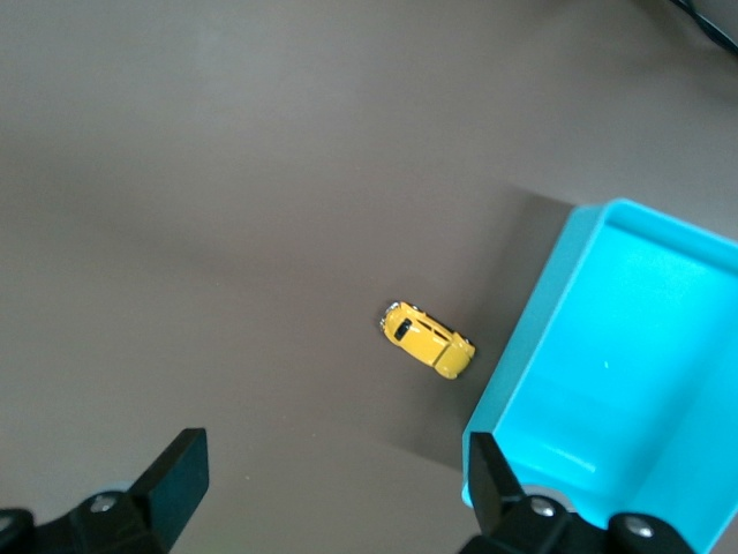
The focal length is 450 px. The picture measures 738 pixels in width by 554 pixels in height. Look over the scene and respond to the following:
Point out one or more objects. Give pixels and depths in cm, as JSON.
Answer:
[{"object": "yellow beetle car", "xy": [428, 338], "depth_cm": 47.6}, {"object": "turquoise bin", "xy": [646, 345], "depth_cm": 48.9}]

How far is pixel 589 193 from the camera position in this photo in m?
0.461

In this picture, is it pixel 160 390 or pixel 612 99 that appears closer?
pixel 612 99

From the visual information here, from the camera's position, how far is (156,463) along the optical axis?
125 millimetres

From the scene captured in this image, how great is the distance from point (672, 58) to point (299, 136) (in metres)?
0.378

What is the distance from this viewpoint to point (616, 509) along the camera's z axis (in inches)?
20.73

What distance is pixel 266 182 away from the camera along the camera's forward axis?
487mm

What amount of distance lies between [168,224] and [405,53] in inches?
12.51

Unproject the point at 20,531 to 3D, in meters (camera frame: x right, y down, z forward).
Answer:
(-0.076, 0.055, 0.097)

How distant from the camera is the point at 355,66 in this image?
1.491 ft

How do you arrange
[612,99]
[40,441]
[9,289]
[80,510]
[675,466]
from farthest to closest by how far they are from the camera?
[40,441], [9,289], [675,466], [612,99], [80,510]

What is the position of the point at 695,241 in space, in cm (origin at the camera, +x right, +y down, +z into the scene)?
(29.5, -3.4, 40.2)

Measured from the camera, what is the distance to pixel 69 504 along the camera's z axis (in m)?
0.601

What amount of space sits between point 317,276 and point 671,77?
0.411 m

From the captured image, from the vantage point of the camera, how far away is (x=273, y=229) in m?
0.497

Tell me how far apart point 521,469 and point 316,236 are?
36.4cm

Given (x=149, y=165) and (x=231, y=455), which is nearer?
(x=149, y=165)

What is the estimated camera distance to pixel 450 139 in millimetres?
462
